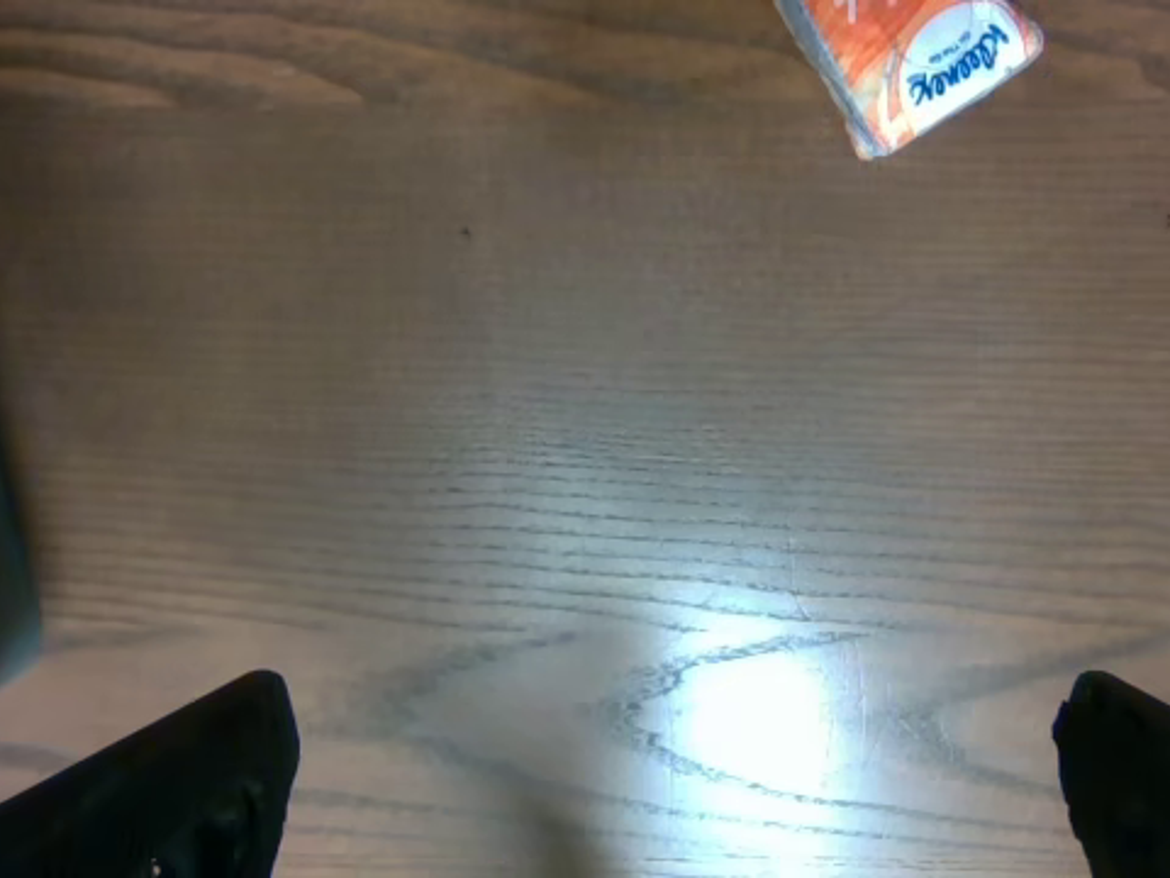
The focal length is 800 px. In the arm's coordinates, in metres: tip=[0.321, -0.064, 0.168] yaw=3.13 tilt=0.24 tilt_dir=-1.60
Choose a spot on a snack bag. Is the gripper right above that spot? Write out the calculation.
Snack bag: at (910, 57)
Spot straight below the gripper: (663, 426)
Gap right in the picture ≈ 0.065 m
Gap up in the picture ≈ 0.110 m
Picture right, in the arm's axes = (cos(yaw), sin(yaw)) = (cos(3.13), sin(3.13)) = (-1.000, 0.012)
Picture up, in the arm's axes = (-sin(yaw), cos(yaw)) = (-0.012, -1.000)
Move = gap right * picture right + gap up * picture up = 0.065 * (-1.000, 0.012) + 0.110 * (-0.012, -1.000) = (-0.066, -0.109) m
New position = tip + move = (0.321, -0.064) + (-0.066, -0.109) = (0.255, -0.173) m
Distance to move = sqrt((-0.066)^2 + (-0.109)^2) = 0.127 m
Lined up (within 0.02 m)? 0.127 >= 0.02, so no
